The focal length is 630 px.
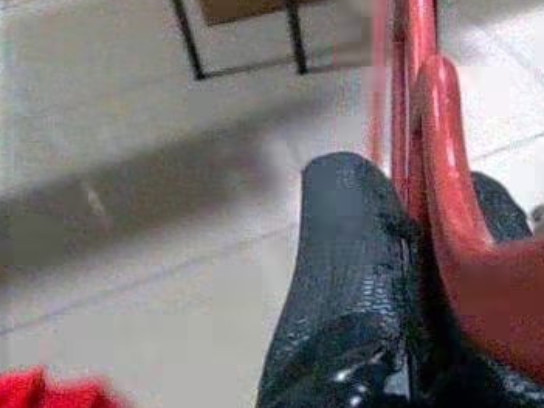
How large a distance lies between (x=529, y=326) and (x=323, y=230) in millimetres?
28

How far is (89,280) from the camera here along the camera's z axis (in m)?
1.09

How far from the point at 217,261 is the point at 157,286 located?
0.10 meters

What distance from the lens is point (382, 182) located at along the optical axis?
3.24 inches

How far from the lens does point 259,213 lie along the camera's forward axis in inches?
44.06

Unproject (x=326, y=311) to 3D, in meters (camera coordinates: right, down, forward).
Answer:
(0.005, 0.011, 0.064)

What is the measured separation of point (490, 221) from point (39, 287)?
3.675 feet

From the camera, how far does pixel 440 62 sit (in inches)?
3.23

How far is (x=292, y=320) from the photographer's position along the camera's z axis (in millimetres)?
66

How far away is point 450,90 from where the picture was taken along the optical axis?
78 mm

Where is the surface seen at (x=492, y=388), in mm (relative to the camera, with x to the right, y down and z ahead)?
(22, 18, 62)

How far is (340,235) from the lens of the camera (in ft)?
0.23

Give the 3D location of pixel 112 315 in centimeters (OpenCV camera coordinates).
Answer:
(-24.2, 16.9, 104.1)

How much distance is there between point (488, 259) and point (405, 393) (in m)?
0.01

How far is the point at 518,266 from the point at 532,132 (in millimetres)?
1164

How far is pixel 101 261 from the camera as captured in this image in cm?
111.4

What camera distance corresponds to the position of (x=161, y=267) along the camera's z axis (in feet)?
3.55
